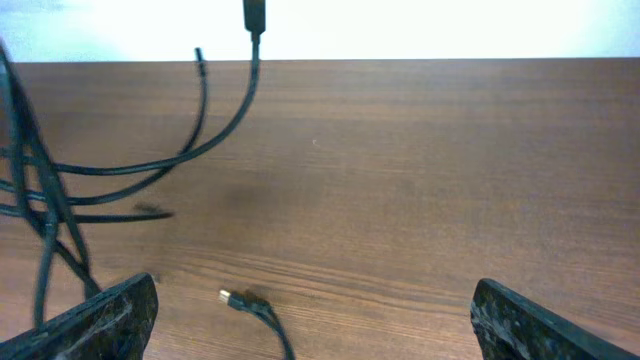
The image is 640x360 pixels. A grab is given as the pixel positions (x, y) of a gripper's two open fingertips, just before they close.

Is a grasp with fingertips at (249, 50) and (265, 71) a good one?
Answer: No

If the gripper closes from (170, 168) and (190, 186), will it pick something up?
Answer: No

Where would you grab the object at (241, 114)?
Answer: [[228, 113], [250, 125]]

